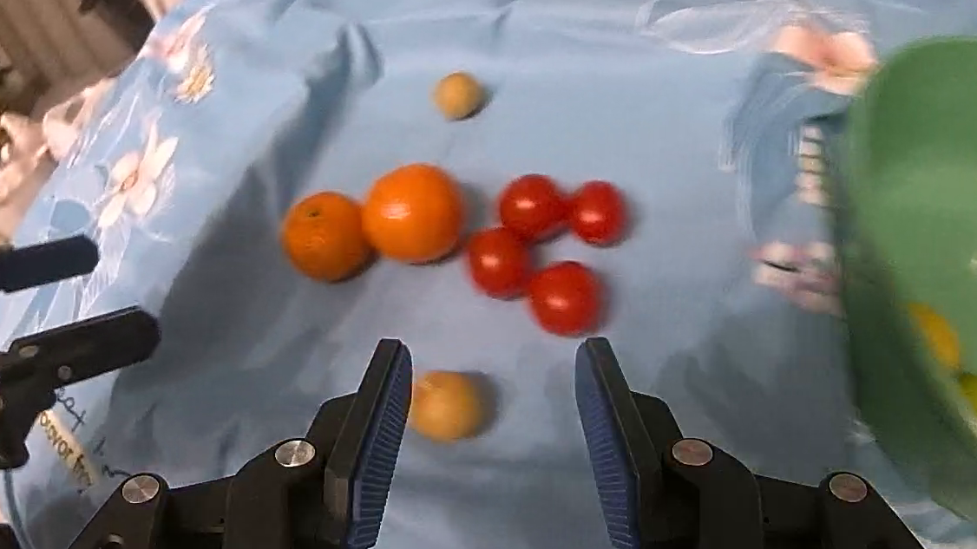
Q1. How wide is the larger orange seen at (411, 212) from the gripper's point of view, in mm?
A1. I'd put it at 45 mm.

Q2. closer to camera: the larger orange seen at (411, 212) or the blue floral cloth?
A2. It's the larger orange.

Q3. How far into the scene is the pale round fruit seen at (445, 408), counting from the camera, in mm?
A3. It's roughly 176 mm from the lens.

